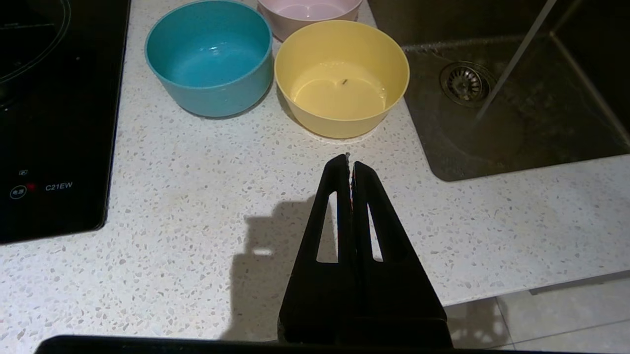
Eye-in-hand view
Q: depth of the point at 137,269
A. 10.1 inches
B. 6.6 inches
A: A. 10.1 inches
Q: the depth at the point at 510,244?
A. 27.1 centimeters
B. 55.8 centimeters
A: A. 27.1 centimeters
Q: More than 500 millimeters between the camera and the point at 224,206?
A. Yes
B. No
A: B. No
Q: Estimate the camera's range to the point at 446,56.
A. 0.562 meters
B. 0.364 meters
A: B. 0.364 meters
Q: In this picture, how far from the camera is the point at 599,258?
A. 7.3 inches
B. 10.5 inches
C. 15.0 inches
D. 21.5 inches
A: B. 10.5 inches
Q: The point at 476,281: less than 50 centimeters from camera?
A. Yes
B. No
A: A. Yes
